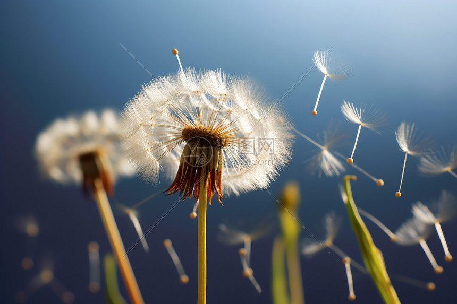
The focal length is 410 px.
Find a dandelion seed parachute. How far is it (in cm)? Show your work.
Position in the image: (410, 145)
Edges: (400, 196), (413, 123)
Size in the image = √((413 − 400)² + (196 − 123)²) = 74 px
Actual size ≈ 1.8 cm
Depth = focal length × actual size ÷ size in the image = 410 × 1.8 ÷ 74 = 10.0 cm
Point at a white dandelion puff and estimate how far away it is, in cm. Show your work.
Position in the image: (207, 133)
Edges: (124, 117), (288, 149)
Size in the image = √((288 − 124)² + (149 − 117)²) = 167 px
Actual size ≈ 4.5 cm
Depth = focal length × actual size ÷ size in the image = 410 × 4.5 ÷ 167 = 11.0 cm
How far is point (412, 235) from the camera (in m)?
0.09
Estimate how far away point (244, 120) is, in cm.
10.7
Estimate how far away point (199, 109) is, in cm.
11.4
